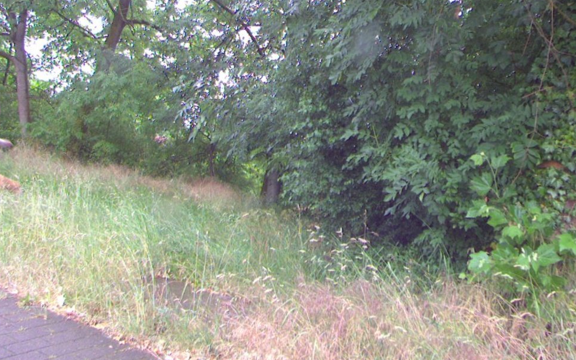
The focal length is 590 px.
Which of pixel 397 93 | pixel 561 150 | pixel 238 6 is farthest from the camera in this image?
pixel 238 6

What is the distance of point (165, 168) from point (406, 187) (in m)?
13.8

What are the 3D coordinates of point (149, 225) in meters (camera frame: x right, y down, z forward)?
(-1.56, 0.49, 6.65)

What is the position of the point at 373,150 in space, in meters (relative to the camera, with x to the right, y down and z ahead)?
(0.69, -0.23, 4.72)

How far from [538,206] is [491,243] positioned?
24.6 inches

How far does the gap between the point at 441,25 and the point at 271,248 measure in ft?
9.21

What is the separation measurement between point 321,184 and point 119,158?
1190 centimetres

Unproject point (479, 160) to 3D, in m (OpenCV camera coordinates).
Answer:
(1.32, -0.13, 4.04)

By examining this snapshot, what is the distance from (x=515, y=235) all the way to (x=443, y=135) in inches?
43.3

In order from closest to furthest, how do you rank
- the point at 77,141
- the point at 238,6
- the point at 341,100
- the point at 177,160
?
the point at 238,6 → the point at 341,100 → the point at 77,141 → the point at 177,160

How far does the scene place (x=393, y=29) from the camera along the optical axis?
438 centimetres

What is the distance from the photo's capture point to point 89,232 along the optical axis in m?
6.96

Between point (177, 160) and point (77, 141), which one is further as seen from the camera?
point (177, 160)

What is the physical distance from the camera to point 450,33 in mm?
4052

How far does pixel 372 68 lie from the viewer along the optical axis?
4.36 metres

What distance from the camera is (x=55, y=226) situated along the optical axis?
6.44 m

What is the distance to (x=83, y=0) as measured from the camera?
16411 mm

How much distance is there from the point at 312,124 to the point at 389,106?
990 millimetres

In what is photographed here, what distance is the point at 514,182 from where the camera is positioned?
14.4 ft

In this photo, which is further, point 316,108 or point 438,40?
point 316,108

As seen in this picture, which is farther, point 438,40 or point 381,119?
point 381,119

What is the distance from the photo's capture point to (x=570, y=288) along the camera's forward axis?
373 centimetres

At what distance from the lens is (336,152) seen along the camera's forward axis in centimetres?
574
